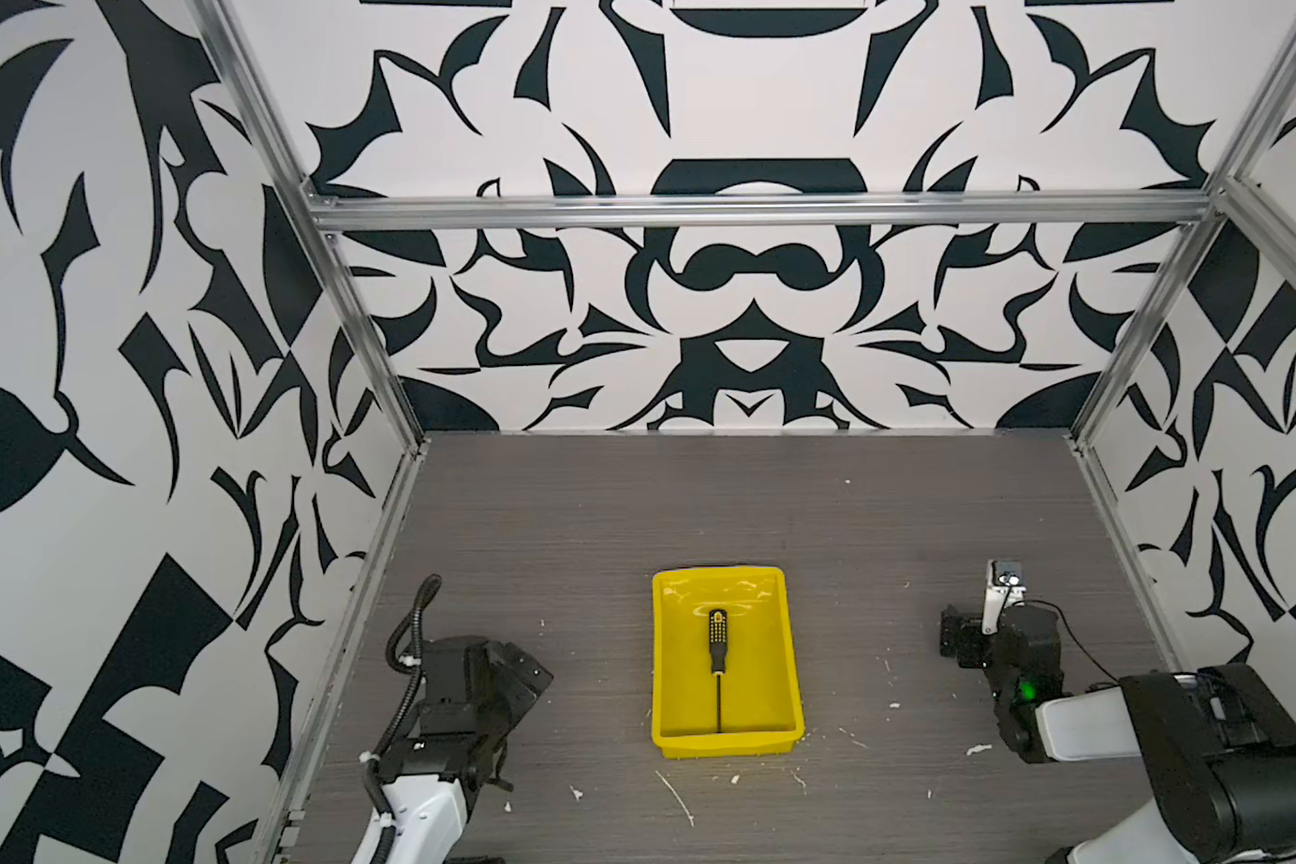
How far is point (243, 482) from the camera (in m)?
0.854
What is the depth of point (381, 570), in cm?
109.6
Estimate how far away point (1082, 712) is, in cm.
63.8
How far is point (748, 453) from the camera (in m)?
1.247
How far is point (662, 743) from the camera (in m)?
0.823
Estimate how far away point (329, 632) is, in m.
1.044
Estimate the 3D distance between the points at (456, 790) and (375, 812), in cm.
6.0
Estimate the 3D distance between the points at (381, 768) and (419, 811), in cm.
7.4
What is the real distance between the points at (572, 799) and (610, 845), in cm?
7.0
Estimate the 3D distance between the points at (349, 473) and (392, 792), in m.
0.679
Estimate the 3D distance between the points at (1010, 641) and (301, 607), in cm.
90.4
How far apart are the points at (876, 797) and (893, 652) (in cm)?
19.7
